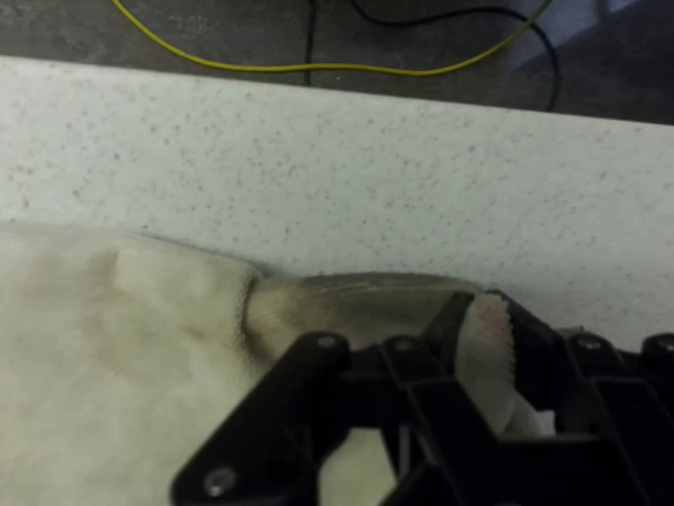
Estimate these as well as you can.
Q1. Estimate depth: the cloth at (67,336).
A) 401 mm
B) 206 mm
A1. B

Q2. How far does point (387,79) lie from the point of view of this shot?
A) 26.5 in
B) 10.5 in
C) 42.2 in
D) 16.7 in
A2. C

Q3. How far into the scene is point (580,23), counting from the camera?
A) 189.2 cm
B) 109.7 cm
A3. B

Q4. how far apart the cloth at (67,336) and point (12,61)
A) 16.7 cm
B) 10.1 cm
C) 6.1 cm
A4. B

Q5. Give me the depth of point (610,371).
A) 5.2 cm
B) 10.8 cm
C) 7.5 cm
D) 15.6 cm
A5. B

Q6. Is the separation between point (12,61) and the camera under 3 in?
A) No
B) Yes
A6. A

